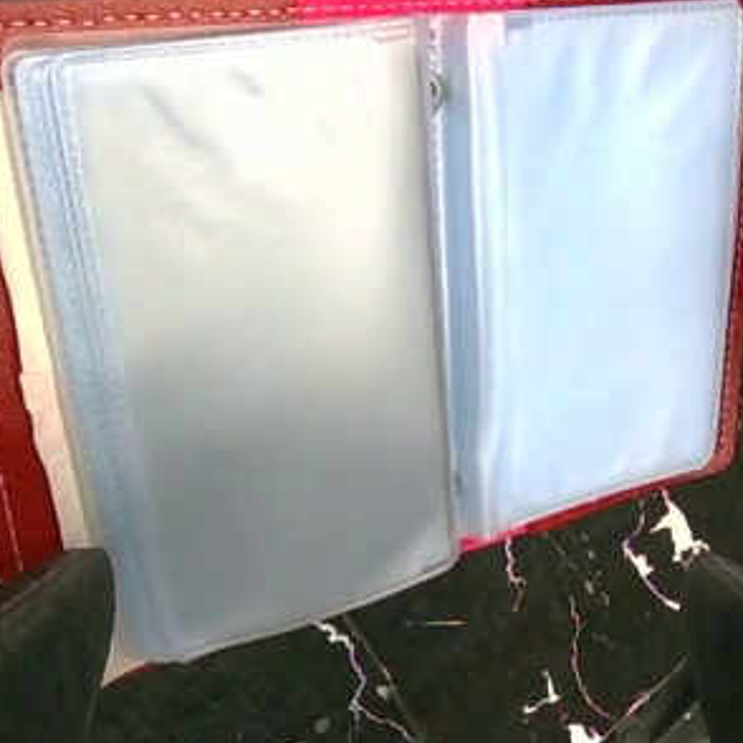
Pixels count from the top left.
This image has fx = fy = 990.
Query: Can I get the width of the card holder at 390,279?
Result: around 94 millimeters
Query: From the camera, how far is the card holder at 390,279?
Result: around 161 millimeters
